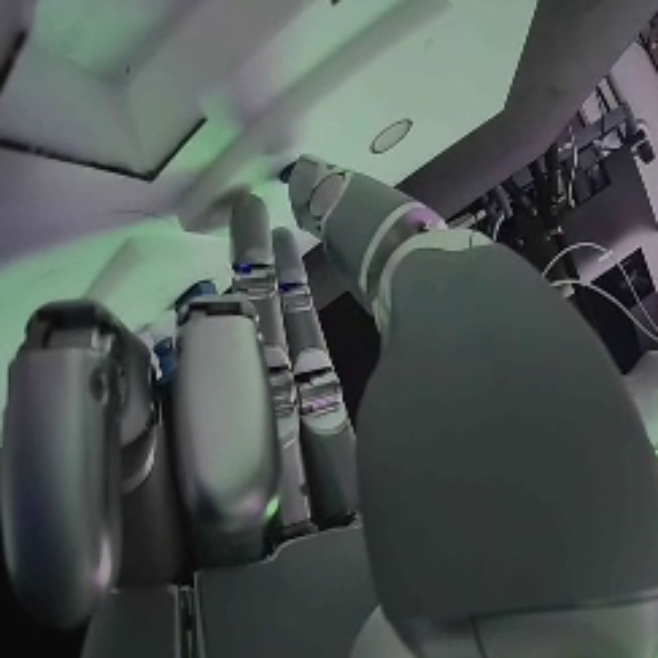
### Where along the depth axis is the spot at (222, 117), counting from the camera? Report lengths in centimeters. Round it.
10 centimeters

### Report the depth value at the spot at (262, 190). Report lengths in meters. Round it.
0.14 meters

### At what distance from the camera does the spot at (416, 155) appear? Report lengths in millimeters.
204 millimeters

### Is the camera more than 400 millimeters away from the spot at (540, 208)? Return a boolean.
true

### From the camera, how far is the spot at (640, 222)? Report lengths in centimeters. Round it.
111 centimeters

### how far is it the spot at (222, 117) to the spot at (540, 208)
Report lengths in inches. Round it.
31 inches

